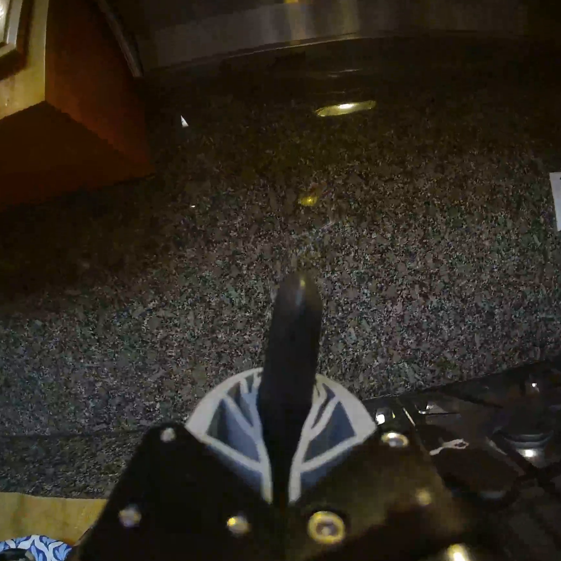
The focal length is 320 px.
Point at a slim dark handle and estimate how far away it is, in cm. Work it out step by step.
Location: (286, 388)
Edge pixels: (261, 384), (312, 392)
Apparent span = √((312 − 261)² + (392 − 384)²) = 52 px
Real span ≈ 1.7 cm
Distance from the camera = focal length × real span ÷ apparent span = 320 × 1.7 ÷ 52 = 10.5 cm
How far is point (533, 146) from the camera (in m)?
0.52
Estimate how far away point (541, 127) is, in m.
0.51
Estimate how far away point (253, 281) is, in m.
0.55
